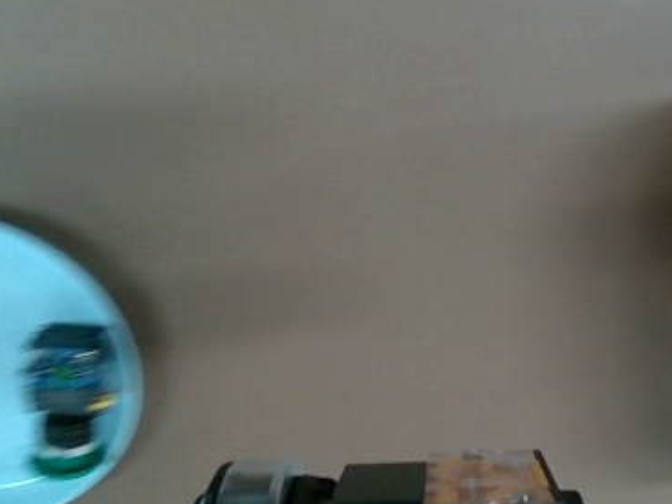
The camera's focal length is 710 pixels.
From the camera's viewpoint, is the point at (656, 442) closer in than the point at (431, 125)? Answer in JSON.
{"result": false}
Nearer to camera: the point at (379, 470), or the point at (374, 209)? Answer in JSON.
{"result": "point at (379, 470)"}
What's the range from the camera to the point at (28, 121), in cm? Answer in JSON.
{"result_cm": 37.5}
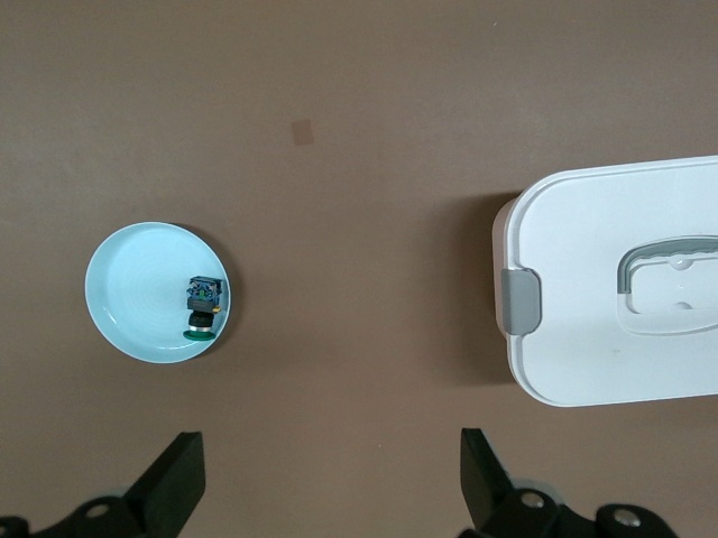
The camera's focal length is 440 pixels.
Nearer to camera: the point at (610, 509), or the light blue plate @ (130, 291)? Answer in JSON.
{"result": "point at (610, 509)"}
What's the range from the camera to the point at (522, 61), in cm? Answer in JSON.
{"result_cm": 52.3}
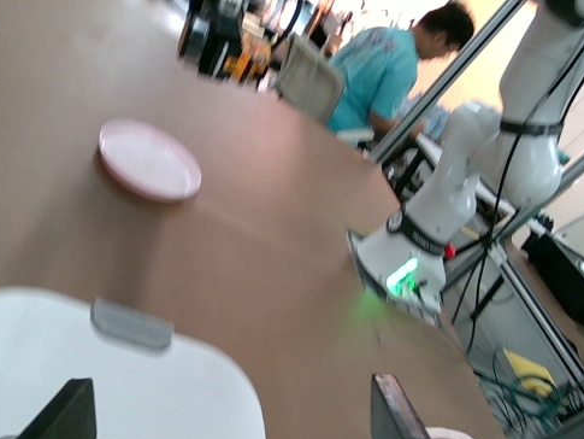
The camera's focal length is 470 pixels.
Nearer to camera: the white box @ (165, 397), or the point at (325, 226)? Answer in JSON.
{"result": "white box @ (165, 397)"}
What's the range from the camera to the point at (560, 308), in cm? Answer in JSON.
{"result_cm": 175.3}
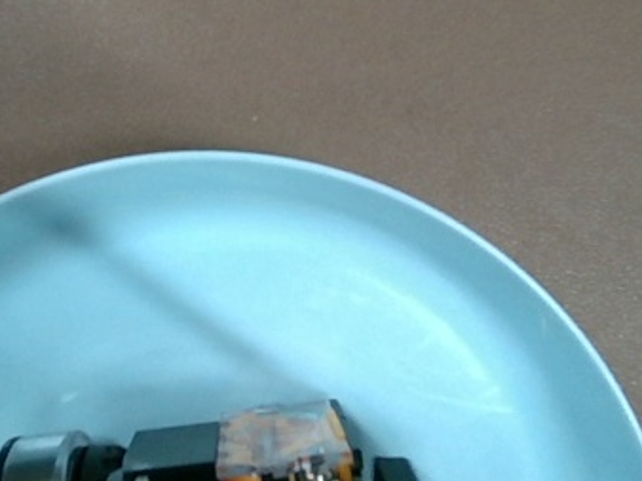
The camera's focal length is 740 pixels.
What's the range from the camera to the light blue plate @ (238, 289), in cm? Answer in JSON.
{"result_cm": 15.6}
